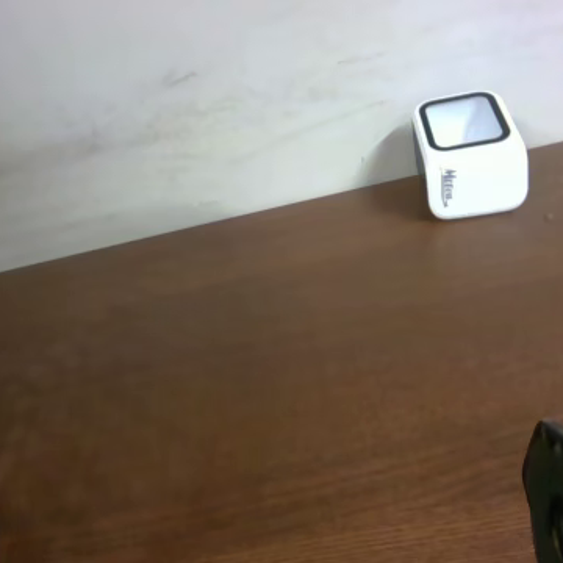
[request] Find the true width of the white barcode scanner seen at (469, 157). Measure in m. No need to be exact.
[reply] Approximately 0.09 m
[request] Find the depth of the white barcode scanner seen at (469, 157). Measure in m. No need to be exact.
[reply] Approximately 0.47 m
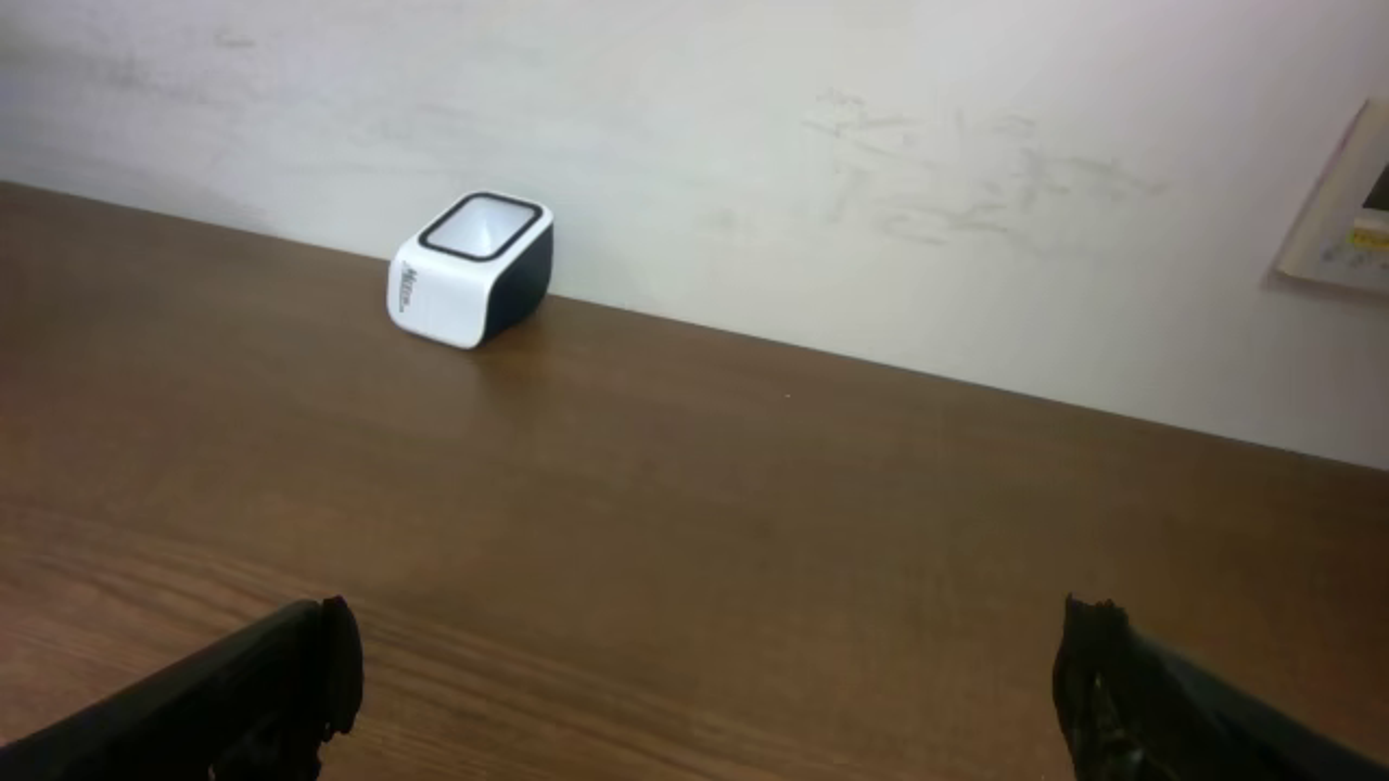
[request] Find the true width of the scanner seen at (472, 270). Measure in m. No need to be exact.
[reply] Approximately 0.12 m
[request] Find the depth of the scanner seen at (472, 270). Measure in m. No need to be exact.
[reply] Approximately 0.52 m
